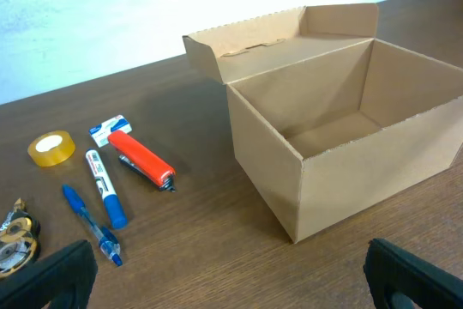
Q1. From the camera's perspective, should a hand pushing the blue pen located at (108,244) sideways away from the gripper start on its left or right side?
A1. Right.

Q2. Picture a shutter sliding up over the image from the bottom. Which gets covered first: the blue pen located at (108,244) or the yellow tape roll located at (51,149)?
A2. The blue pen.

